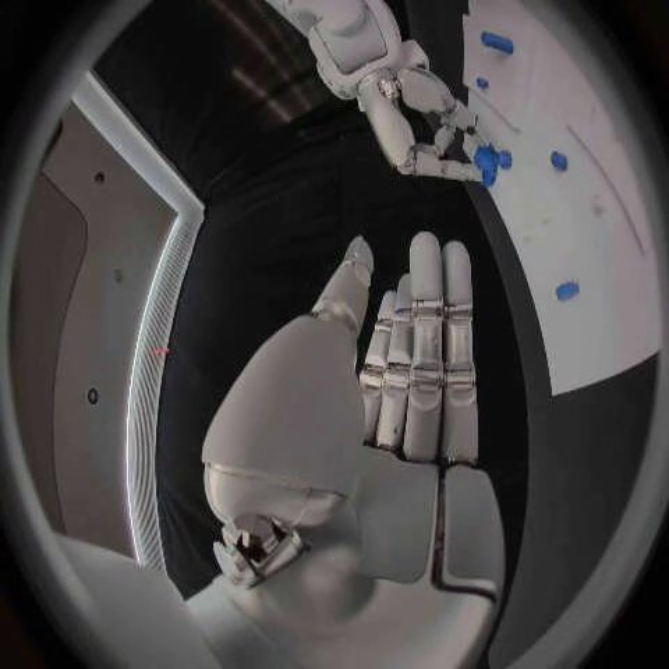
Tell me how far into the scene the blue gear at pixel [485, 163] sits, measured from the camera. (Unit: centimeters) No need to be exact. 20 cm
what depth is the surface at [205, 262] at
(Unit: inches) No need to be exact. 43 in
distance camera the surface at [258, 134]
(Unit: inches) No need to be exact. 39 in
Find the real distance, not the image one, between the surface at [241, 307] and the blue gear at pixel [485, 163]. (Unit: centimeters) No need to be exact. 99 cm
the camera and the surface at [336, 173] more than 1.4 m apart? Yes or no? no
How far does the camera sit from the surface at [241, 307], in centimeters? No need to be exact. 88 cm
